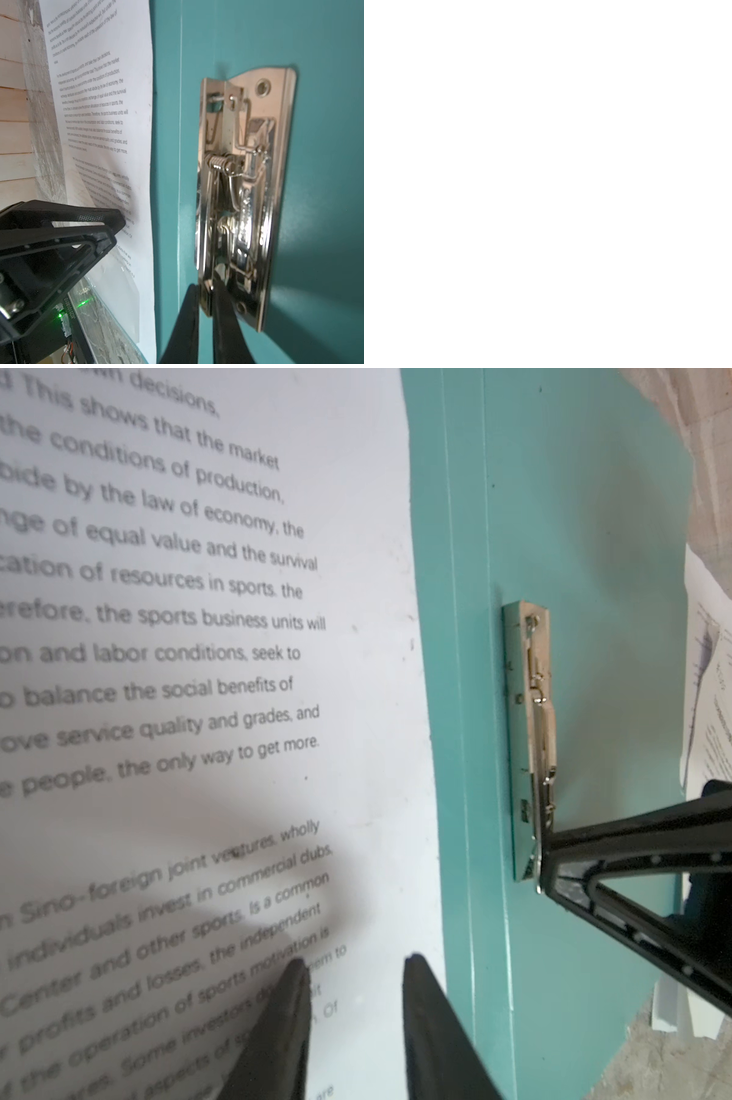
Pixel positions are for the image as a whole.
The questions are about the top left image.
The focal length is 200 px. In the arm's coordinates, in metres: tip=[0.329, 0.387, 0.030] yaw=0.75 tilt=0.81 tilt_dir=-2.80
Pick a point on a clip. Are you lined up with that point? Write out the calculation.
Clip: at (242, 189)
Spot straight below the gripper: (217, 280)
Error right in the picture ~ 0.015 m
Error up in the picture ~ 0.048 m
Picture right, in the arm's axes = (cos(yaw), sin(yaw)) = (cos(0.75), sin(0.75)) = (0.732, 0.682)
Picture up, in the arm's axes = (-sin(yaw), cos(yaw)) = (-0.682, 0.732)
Move = error right * picture right + error up * picture up = 0.015 * (0.732, 0.682) + 0.048 * (-0.682, 0.732) = (-0.022, 0.045) m
Goal = tip + move = (0.329, 0.387) + (-0.022, 0.045) = (0.307, 0.432) m
Length of the move = sqrt((-0.022)**2 + 0.045**2) = 0.050 m
Lined up (within 0.02 m)? 0.050 >= 0.02, so no
